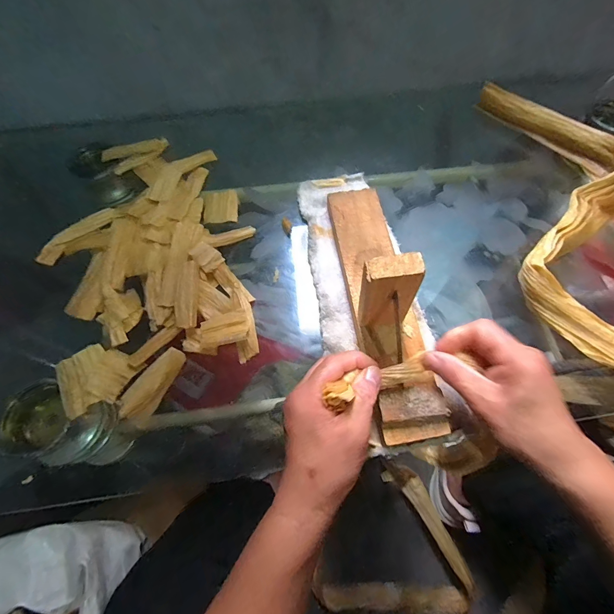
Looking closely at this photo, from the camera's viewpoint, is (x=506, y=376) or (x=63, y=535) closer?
(x=506, y=376)

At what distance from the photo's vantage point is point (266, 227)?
1.348ft

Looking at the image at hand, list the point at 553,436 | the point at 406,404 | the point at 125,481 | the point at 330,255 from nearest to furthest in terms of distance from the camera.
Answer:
the point at 553,436 → the point at 406,404 → the point at 330,255 → the point at 125,481

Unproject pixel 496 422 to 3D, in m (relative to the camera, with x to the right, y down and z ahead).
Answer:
(0.139, 0.084, 0.255)

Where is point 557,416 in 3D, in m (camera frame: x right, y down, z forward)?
(0.178, 0.077, 0.244)

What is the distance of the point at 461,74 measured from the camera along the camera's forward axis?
508 mm

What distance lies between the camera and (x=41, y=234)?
1.812 ft

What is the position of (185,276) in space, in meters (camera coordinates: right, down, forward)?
(-0.129, -0.034, 0.369)

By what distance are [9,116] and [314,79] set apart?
1.397 ft

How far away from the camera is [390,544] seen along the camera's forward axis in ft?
2.24

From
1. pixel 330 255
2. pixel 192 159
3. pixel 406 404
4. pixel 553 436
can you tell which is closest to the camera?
pixel 553 436

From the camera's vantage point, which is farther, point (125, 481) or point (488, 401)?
point (125, 481)

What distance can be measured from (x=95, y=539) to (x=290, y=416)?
252 millimetres

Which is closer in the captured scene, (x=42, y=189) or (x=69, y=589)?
(x=69, y=589)

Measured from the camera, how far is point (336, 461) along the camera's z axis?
24.4 centimetres

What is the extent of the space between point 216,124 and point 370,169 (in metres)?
0.27

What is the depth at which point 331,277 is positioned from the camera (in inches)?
14.95

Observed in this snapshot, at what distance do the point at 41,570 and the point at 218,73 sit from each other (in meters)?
0.59

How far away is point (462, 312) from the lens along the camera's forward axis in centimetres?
64.5

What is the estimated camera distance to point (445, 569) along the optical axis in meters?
0.66

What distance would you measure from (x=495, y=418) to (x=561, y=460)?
46 mm

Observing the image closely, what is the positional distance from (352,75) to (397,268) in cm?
39.2

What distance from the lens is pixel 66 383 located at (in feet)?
1.13
